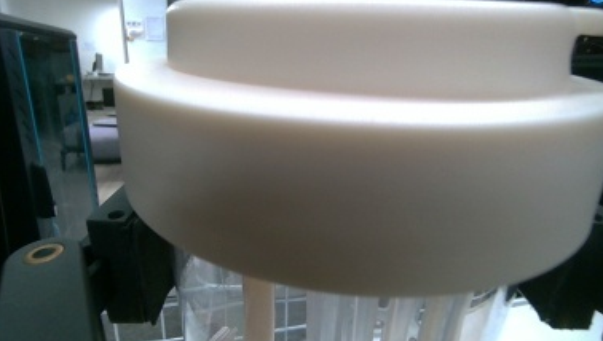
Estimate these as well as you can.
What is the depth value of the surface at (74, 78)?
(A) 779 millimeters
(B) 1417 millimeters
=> B
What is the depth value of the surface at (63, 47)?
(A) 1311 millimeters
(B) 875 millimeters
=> A
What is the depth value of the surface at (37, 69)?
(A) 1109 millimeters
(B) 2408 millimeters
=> A
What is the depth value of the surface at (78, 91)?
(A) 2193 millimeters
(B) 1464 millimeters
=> B
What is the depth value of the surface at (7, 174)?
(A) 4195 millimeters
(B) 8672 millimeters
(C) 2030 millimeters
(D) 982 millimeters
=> D
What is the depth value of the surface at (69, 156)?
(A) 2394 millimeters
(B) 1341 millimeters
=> B
